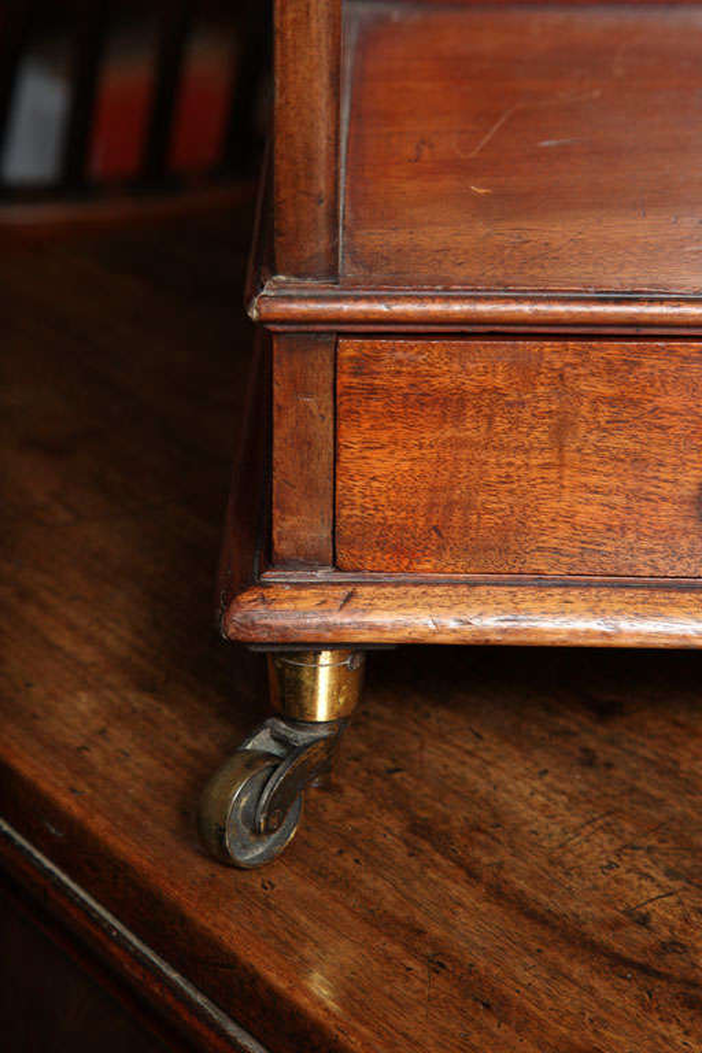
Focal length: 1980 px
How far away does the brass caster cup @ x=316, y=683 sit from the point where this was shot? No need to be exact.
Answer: It's 0.59 m away.
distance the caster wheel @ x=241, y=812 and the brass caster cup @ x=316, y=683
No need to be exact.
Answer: Just about 0.04 m.
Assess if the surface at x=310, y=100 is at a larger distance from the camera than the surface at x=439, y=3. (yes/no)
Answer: No.
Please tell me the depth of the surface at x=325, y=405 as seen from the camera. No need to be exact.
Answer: Somewhere near 0.56 m.
